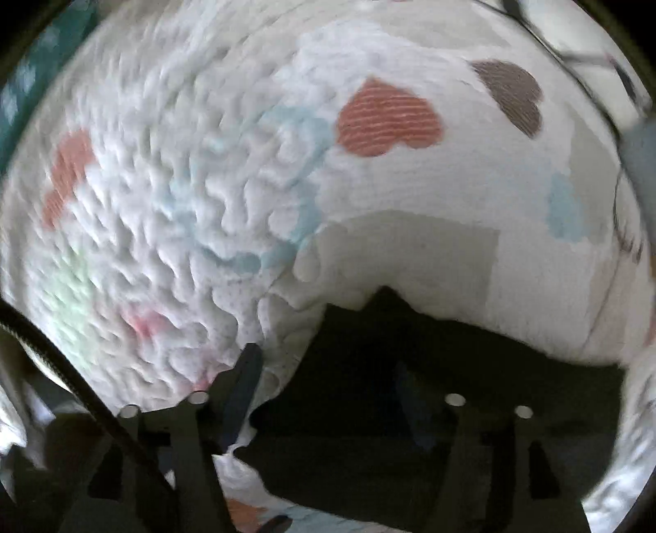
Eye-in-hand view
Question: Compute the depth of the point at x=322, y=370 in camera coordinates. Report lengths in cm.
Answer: The depth is 11.0 cm.

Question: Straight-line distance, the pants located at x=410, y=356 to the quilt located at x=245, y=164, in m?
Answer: The distance is about 0.124 m.

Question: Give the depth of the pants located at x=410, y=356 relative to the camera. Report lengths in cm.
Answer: Roughly 10.7 cm.

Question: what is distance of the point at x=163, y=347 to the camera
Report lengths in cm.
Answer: 11.5 cm.

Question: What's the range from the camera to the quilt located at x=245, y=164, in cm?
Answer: The quilt located at x=245, y=164 sits about 11.5 cm away.

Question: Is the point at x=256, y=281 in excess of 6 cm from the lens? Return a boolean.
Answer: True

